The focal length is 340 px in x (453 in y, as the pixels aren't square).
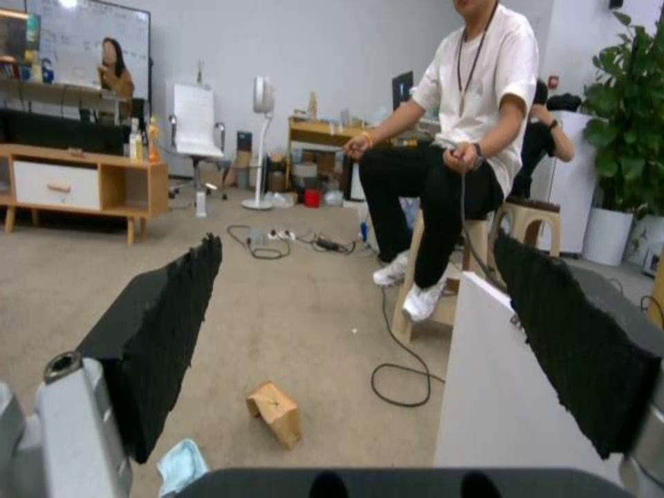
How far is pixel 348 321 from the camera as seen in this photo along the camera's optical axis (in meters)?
1.54

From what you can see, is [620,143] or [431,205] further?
[620,143]

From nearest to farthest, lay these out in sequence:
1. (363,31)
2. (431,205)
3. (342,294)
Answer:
(431,205), (342,294), (363,31)

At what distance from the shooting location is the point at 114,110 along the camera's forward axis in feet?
10.90

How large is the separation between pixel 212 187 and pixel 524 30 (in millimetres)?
3658

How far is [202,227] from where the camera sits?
8.598 ft

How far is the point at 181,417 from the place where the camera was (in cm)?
91.7

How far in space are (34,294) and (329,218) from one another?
2427mm

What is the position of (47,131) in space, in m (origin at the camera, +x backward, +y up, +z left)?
(-2.118, 0.552, 1.810)

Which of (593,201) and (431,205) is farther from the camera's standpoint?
(593,201)

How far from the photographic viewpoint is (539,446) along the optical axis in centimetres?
50.7

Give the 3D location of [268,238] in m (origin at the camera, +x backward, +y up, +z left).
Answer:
(-2.555, 0.052, 0.498)

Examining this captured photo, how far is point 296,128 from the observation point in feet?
13.95

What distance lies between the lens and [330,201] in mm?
4155

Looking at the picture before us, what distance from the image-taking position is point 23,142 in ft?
6.99

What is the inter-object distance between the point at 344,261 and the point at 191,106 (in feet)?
8.23

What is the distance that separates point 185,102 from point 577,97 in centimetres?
409.9

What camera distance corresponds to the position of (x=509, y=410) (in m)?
0.57

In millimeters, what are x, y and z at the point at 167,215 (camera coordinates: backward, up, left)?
(-2823, 205, 1400)

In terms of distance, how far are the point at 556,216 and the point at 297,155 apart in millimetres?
3250

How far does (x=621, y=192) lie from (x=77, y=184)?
4.38 m

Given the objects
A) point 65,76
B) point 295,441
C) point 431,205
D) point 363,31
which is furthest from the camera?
point 363,31

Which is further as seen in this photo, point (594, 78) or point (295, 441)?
point (594, 78)
